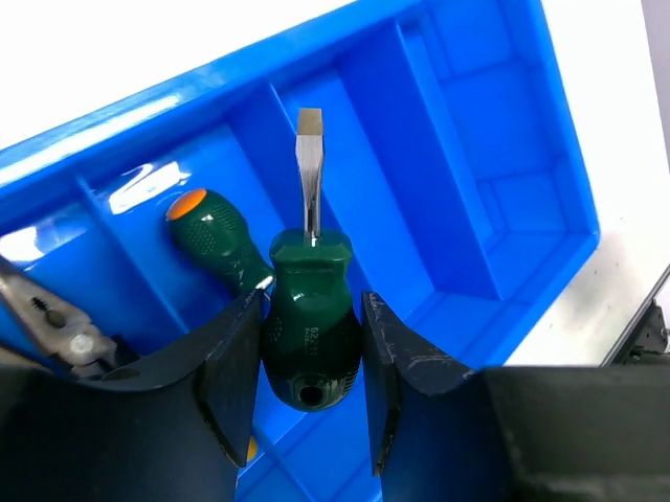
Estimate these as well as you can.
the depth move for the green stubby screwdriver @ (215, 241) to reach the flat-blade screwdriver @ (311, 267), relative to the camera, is closer
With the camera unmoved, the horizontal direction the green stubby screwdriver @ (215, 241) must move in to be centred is right.
